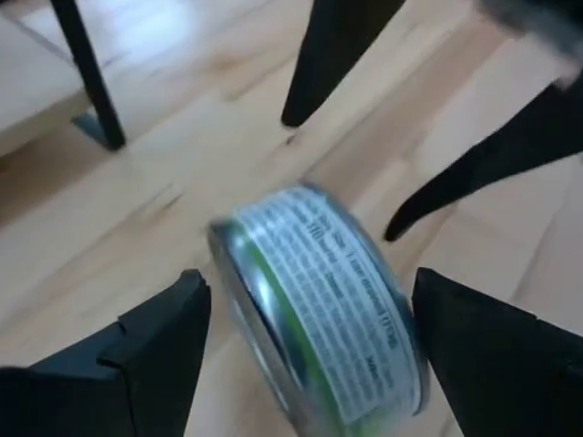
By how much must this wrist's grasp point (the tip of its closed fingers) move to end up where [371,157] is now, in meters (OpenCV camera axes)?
(0.043, -0.057, 0.132)

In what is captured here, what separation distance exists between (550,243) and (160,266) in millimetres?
202

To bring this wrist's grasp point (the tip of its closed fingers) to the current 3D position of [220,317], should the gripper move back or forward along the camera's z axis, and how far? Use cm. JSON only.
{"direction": "forward", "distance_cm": 6.6}

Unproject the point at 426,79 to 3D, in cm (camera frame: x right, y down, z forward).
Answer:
(9.9, -10.2, 29.4)

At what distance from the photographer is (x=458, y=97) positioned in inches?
11.12

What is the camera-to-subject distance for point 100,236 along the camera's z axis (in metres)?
0.197

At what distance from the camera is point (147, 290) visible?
181 millimetres

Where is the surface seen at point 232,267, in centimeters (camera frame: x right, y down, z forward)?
(-1.5, 1.3, 10.0)

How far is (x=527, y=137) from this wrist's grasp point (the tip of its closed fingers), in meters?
0.075

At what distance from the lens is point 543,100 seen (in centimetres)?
10.6

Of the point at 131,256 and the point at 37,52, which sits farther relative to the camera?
the point at 37,52

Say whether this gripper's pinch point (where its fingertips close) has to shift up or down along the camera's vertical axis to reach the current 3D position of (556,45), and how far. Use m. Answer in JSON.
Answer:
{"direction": "up", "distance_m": 0.071}

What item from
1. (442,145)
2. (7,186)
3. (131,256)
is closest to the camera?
(131,256)

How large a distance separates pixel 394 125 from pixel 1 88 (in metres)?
0.226

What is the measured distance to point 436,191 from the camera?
13.4 centimetres

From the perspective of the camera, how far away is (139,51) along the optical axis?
0.969 feet

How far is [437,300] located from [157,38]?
0.303m

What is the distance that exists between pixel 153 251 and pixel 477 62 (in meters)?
0.279

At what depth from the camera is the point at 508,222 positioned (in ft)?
0.713

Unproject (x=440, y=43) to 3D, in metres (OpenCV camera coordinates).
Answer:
(0.120, -0.142, 0.324)

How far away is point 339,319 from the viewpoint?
0.301 feet

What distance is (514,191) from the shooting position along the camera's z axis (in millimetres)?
232

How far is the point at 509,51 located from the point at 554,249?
0.628ft

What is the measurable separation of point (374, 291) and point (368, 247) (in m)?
0.012

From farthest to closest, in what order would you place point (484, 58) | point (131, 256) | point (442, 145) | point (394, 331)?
1. point (484, 58)
2. point (442, 145)
3. point (131, 256)
4. point (394, 331)

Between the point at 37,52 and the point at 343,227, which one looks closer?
the point at 343,227

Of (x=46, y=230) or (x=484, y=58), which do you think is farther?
(x=484, y=58)
